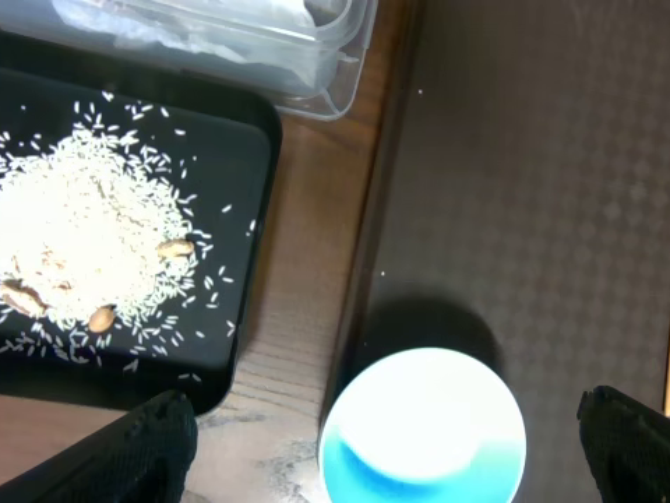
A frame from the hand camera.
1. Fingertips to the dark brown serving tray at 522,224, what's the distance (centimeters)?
24.9 cm
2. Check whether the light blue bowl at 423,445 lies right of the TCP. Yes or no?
Yes
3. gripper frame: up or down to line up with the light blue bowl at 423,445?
Down
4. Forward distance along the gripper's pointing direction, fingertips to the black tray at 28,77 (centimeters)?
21.9 cm
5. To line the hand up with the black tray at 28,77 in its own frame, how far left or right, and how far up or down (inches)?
8.5 in left; 1.9 in up
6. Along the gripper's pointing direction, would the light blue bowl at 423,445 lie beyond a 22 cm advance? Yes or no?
No
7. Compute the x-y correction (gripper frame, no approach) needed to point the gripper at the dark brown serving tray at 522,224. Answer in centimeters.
9.7 cm right; 5.0 cm down
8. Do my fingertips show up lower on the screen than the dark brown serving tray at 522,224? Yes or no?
Yes
